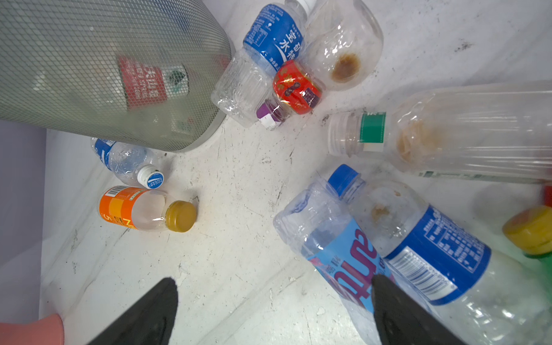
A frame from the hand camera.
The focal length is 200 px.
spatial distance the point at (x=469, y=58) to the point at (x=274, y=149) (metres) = 0.21
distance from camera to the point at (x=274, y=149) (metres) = 0.27
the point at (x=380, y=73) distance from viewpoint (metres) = 0.22
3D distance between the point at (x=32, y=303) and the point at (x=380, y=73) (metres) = 0.87
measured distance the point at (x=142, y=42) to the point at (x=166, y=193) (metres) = 0.21
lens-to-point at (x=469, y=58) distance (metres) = 0.19
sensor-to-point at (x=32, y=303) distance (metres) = 0.50
